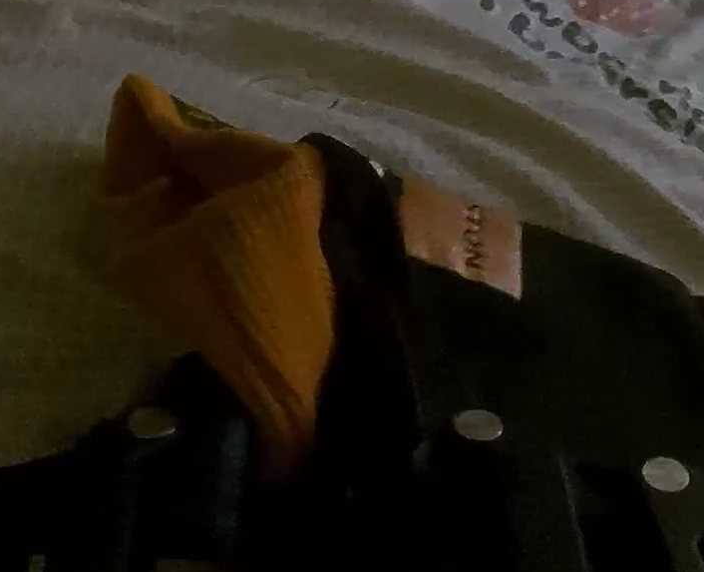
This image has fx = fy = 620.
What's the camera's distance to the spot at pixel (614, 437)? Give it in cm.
15.2
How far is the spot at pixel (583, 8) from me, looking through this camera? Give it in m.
0.279
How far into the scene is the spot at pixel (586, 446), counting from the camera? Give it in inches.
5.8
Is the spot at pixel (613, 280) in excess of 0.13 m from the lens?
yes
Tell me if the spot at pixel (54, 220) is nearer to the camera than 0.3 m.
yes
